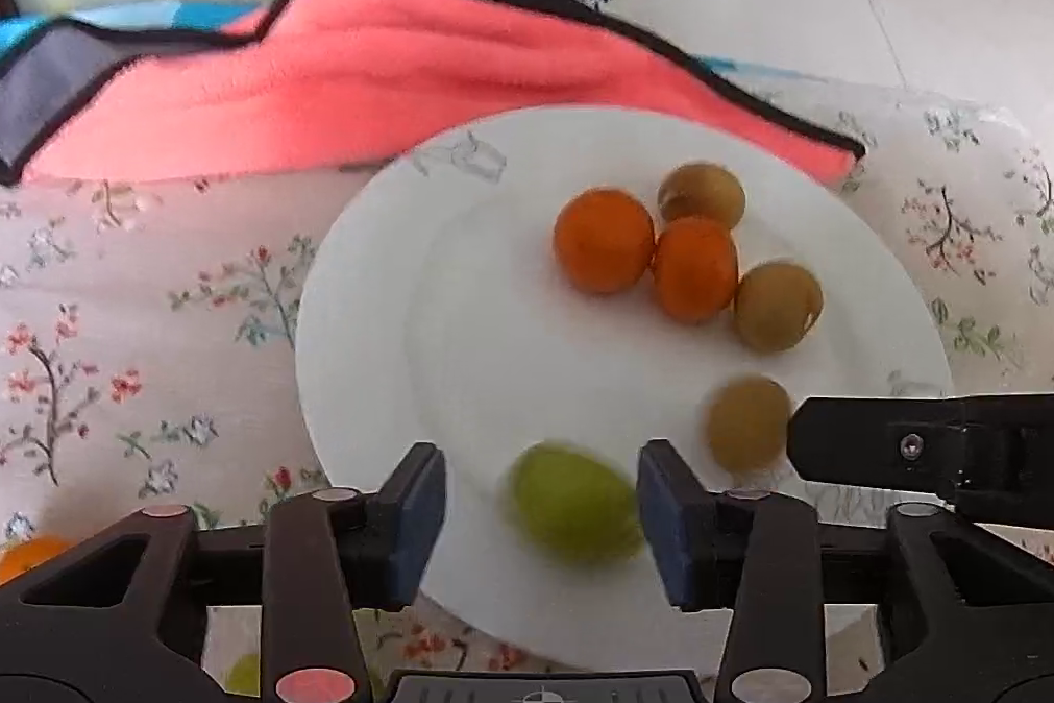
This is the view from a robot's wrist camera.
1. Roughly how far is the orange at <605, 233> from the white plate at <442, 326> in the actual scene?
56 mm
2. How much is the width of the orange at <605, 233>?
31 mm
3. The white plate at <442, 326> — depth?
231 mm
